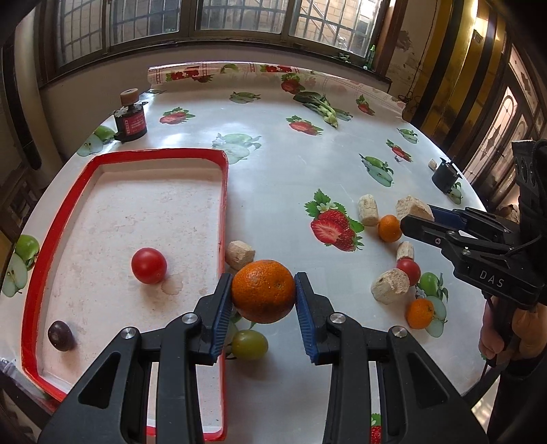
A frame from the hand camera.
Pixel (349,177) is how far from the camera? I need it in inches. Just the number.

12.1

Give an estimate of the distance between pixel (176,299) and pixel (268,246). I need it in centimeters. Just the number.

10.3

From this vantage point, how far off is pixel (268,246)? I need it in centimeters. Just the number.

21.1

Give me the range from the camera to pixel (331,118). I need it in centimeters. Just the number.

41.8

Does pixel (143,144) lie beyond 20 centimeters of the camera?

Yep

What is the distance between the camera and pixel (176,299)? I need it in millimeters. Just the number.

163

